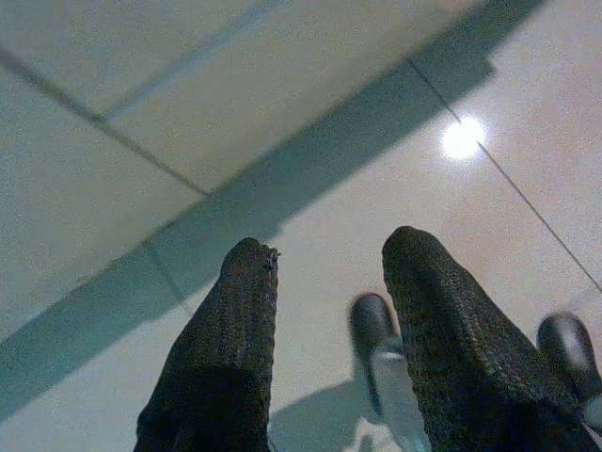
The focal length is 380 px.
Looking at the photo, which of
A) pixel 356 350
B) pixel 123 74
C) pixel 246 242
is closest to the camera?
pixel 246 242

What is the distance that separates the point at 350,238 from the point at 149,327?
14.66 inches

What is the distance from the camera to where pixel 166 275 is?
651 mm

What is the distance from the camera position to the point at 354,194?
2.093 feet

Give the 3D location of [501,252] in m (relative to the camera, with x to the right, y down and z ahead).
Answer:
(0.320, 0.038, 0.611)

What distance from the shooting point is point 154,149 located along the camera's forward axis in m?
0.396

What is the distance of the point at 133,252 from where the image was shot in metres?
0.662

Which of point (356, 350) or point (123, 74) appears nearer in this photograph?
point (123, 74)

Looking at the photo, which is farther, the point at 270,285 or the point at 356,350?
the point at 356,350

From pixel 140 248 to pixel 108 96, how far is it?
16.45 inches

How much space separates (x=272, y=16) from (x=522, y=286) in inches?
21.37

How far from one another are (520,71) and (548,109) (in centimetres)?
8.1

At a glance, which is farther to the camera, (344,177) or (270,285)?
(344,177)

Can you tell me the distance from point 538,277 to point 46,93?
2.198ft

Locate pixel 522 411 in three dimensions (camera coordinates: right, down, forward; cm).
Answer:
(3.2, 2.6, 5.5)

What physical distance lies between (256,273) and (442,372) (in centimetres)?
4.0

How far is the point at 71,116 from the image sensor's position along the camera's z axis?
0.284 meters

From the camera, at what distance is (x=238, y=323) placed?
67 mm

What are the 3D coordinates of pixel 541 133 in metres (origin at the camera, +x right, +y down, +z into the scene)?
(0.396, -0.160, 0.626)

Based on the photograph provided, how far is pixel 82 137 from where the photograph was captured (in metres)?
0.313

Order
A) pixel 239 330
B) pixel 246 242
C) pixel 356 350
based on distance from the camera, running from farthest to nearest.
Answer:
pixel 356 350 > pixel 246 242 > pixel 239 330

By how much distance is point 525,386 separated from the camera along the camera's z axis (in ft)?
0.185

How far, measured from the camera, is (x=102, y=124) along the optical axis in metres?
0.313
